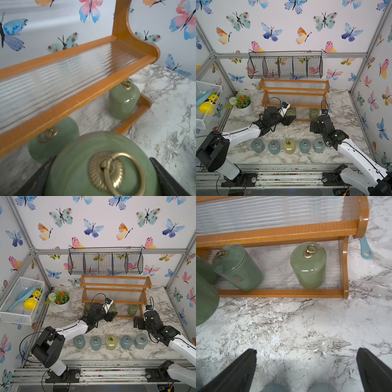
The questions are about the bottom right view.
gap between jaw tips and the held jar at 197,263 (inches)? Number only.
14.0
